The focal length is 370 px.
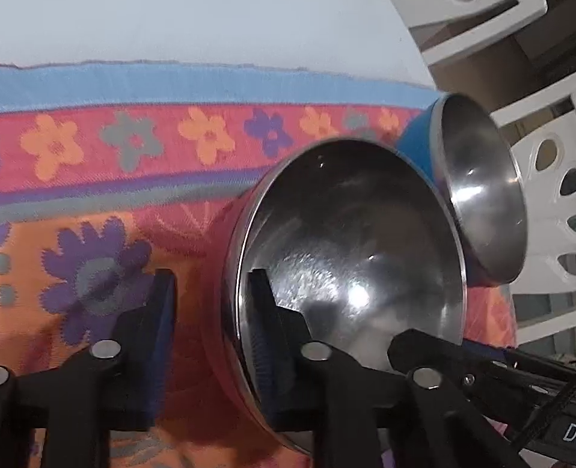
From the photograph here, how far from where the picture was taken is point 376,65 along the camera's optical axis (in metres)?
0.287

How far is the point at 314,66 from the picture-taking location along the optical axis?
0.240m

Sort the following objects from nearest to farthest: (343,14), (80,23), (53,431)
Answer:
(53,431)
(80,23)
(343,14)

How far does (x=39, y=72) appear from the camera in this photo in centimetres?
13.2

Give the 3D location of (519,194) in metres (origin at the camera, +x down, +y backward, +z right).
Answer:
(-0.022, -0.233, 0.173)

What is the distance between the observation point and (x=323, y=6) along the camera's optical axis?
0.274 meters

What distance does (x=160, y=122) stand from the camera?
0.163 meters

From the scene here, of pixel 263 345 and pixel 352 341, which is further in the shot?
pixel 352 341

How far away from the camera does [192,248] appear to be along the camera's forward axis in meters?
0.158

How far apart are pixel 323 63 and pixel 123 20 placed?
143mm

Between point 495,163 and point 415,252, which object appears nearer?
point 415,252

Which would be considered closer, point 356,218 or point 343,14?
point 356,218

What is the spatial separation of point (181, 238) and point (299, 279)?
5.4 cm

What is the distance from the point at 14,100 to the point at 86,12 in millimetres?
75

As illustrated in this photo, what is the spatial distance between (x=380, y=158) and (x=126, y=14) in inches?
6.35

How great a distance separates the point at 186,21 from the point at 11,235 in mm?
161

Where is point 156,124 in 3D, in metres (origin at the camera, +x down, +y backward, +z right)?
(-0.052, -0.161, -0.062)

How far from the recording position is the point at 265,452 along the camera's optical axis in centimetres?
15.8

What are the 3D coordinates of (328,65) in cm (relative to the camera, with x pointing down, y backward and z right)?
(-12.1, -25.0, 3.4)

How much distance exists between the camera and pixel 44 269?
121mm

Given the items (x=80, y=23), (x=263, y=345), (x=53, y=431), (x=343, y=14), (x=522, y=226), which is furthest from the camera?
(x=343, y=14)

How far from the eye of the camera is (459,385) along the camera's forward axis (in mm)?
122

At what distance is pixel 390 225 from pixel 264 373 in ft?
0.346
